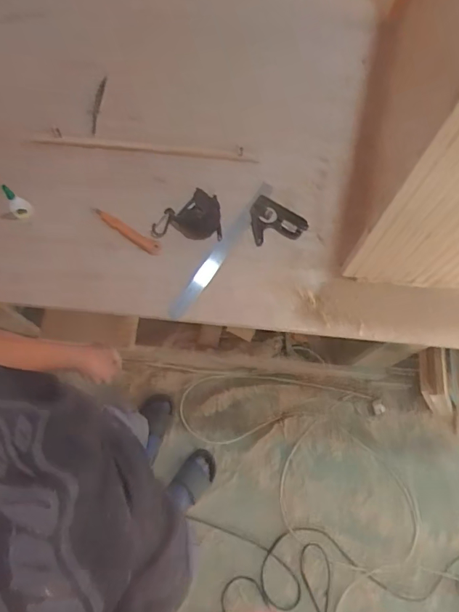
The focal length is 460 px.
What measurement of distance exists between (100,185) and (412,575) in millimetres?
1375

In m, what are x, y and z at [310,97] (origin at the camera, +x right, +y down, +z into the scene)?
(0.162, -0.416, 0.926)

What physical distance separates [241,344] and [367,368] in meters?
0.405

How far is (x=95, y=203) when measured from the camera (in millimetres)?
851

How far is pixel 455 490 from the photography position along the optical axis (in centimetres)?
148.0

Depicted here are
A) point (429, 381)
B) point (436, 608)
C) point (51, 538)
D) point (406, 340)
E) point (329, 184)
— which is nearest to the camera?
point (51, 538)

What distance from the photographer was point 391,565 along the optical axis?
4.536ft

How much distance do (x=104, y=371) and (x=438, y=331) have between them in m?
0.580

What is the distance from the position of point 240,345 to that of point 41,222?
0.836m

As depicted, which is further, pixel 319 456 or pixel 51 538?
pixel 319 456

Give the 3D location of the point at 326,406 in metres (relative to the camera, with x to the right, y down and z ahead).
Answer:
(0.317, 0.329, 1.515)

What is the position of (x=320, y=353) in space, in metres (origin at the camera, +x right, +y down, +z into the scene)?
(0.297, 0.155, 1.511)

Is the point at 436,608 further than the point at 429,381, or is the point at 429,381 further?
the point at 436,608

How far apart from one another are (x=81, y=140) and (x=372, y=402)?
116.7 centimetres

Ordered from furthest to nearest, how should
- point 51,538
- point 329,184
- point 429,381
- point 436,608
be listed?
point 436,608 > point 429,381 > point 329,184 > point 51,538

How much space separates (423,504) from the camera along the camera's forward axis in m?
1.480

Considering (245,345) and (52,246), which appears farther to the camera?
(245,345)

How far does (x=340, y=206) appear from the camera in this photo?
0.851 meters

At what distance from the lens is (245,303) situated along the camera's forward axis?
790mm

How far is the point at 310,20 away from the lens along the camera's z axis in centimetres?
103.6

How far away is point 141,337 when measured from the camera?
1.470 meters

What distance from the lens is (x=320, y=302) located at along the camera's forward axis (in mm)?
806

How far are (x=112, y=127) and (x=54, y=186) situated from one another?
17.3 cm
